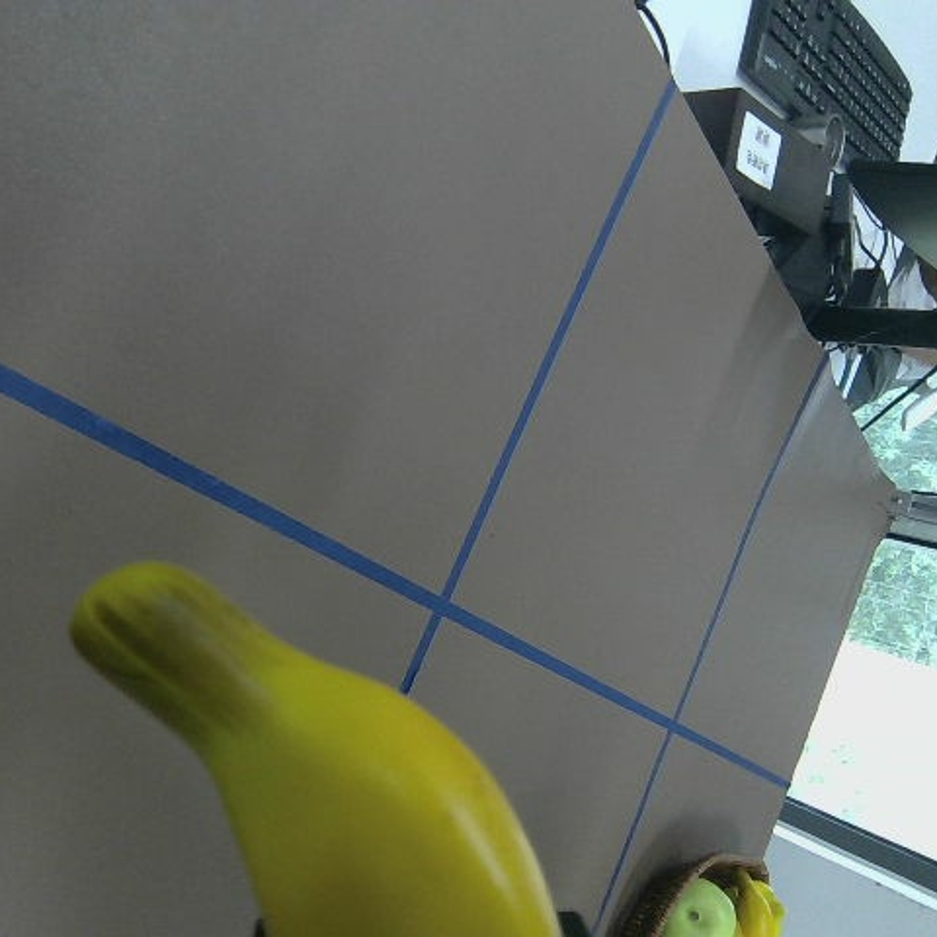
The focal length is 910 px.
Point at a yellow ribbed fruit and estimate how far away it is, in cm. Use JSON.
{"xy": [375, 828], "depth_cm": 11.0}
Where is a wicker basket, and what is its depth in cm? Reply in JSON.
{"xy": [670, 889], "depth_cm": 86.4}
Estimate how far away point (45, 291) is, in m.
0.357
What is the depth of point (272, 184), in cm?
42.0
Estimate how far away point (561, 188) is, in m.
0.569
